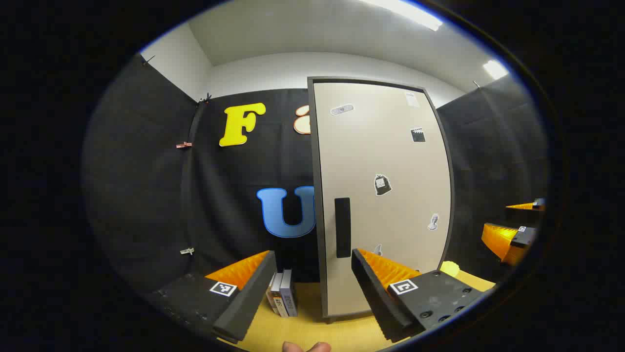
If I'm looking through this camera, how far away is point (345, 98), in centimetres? 35.9 centimetres.
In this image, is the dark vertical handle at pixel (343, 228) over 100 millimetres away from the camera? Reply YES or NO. YES.
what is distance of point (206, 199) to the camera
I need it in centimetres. 75.0 centimetres.
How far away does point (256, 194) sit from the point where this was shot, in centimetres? 77.6 centimetres.
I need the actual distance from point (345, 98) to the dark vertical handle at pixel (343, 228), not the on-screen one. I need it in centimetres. 36.8 centimetres.
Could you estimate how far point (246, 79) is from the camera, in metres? 0.900 metres.
